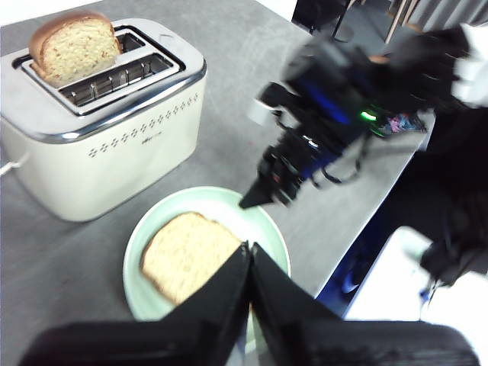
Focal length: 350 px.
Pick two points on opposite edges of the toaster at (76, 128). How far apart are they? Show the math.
True size ≈ 26.0 cm
Edges: (5, 150), (203, 89)
Size in pixels = √((203 − 5)² + (150 − 89)²) = 207 px
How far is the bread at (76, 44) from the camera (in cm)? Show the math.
True size ≈ 10.0 cm
Edges: (33, 62), (113, 30)
Size in pixels = √((113 − 33)² + (62 − 30)²) = 86 px
Distance from the camera = focal length × true size / size in pixels = 350 × 10.0 / 86 = 40.7 cm
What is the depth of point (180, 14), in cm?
87.8
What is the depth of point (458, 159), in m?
0.889
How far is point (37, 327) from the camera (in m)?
0.397
